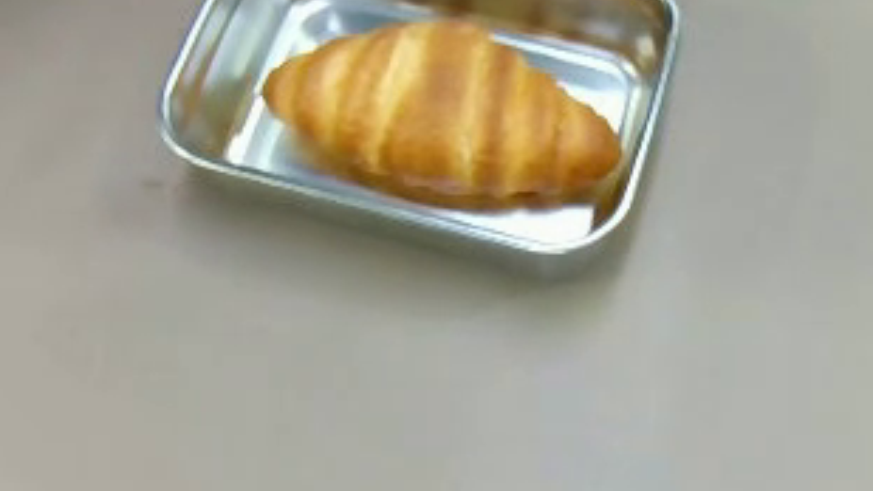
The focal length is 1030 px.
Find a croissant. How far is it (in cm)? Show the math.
Pixel: (428, 111)
Opposite edges: (278, 114), (597, 114)
Apparent size = 597 - 278 = 319 px
Actual size: about 13.0 cm
Distance from the camera = focal length * actual size / apparent size = 1030 * 13.0 / 319 = 42.0 cm
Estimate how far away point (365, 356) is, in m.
0.403
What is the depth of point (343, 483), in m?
0.390
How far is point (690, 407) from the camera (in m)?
0.392
